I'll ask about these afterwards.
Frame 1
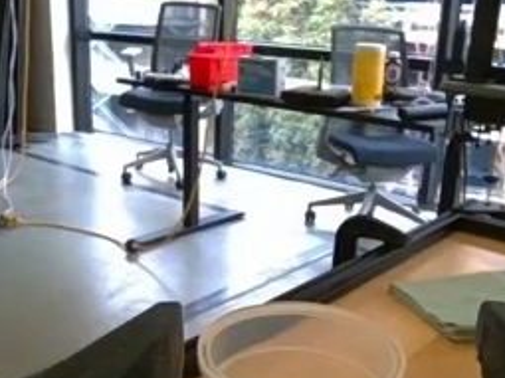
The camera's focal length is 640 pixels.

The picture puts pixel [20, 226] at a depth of three hundred eighteen centimetres.
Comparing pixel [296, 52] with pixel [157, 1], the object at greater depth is pixel [157, 1].
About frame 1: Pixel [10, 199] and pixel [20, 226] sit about forty-five centimetres from each other.
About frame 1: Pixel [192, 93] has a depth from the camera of two hundred fifty-nine centimetres.
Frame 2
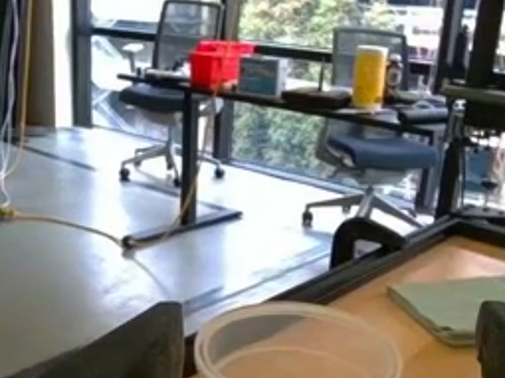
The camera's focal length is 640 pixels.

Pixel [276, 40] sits three hundred ninety-four centimetres from the camera.
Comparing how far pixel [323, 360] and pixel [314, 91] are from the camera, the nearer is pixel [323, 360].
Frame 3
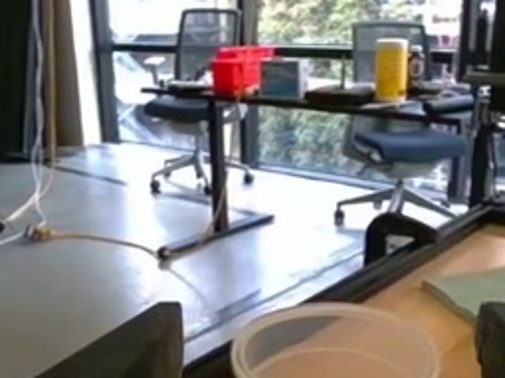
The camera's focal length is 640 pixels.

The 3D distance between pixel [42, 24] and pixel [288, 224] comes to two hundred fifty-nine centimetres.
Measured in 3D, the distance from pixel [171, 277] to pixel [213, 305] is thirty-four centimetres.
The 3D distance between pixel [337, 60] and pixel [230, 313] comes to one hundred ninety centimetres.
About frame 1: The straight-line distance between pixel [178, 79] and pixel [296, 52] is one hundred twenty-eight centimetres.
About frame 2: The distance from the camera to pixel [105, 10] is four hundred seventy-three centimetres.
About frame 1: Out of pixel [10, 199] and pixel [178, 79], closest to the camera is pixel [178, 79].
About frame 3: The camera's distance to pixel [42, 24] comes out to four hundred seventy-five centimetres.
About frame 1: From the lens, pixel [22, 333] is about two hundred nineteen centimetres away.
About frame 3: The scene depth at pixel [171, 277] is two hundred seventy-three centimetres.
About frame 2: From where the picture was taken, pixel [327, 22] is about three hundred seventy-four centimetres away.
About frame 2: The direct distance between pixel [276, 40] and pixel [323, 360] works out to three hundred seventy-one centimetres.
